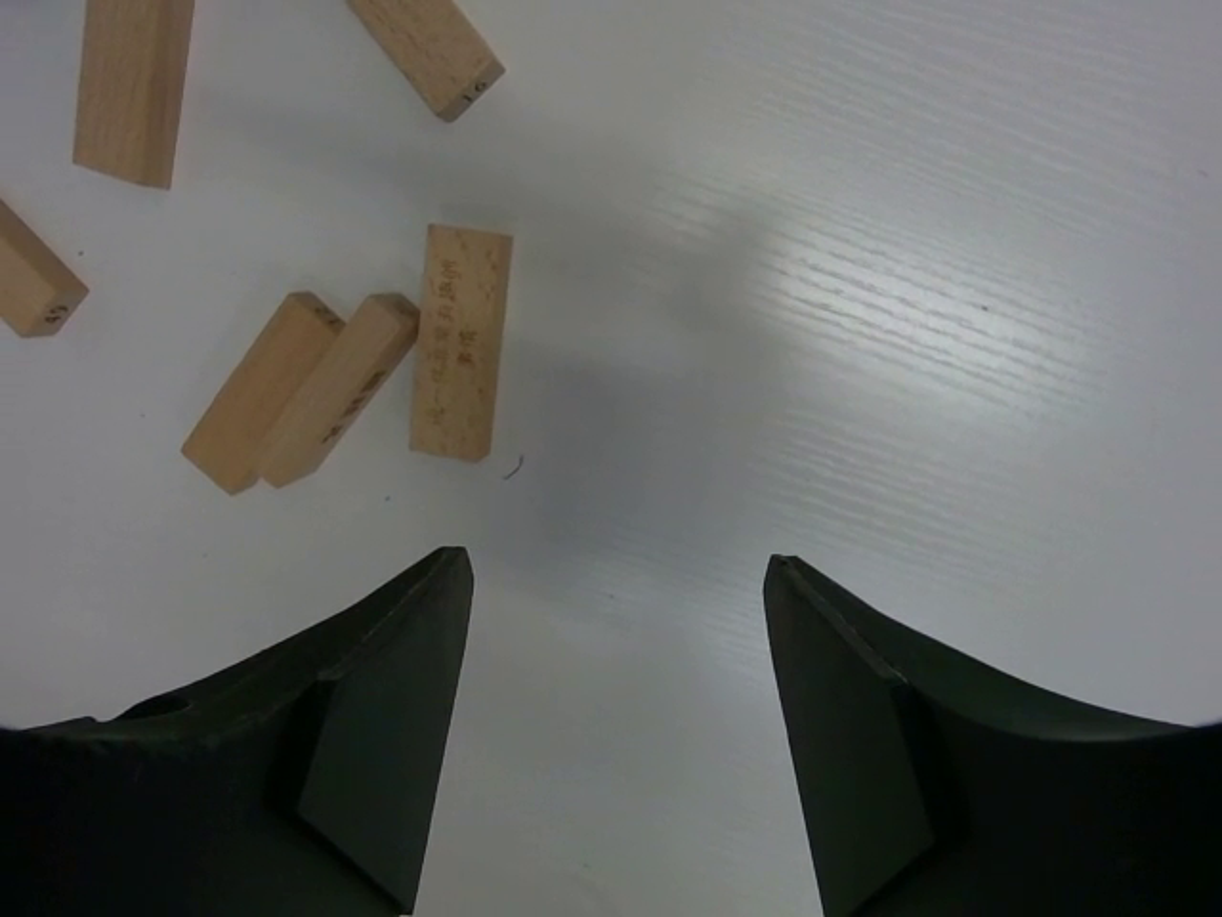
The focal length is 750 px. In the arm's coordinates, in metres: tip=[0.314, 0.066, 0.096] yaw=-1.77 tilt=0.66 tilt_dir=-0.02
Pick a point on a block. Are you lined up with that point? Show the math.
Block: pixel (138, 39)
Spot straight below the gripper: (659, 462)
Error right in the image ≈ -0.162 m
Error up in the image ≈ 0.135 m
Image right, in the arm's axes = (cos(yaw), sin(yaw)) = (cos(-1.77), sin(-1.77)) = (-0.198, -0.980)
Image up, in the arm's axes = (-sin(yaw), cos(yaw)) = (0.980, -0.198)
Move = error right · image right + error up · image up = -0.162 · (-0.198, -0.980) + 0.135 · (0.980, -0.198) = (0.164, 0.132) m
Goal = tip + move = (0.314, 0.066) + (0.164, 0.132) = (0.478, 0.198) m
Distance to move = √(0.164² + 0.132²) = 0.211 m
Lined up (within 0.02 m)? 0.211 ≥ 0.02, so no
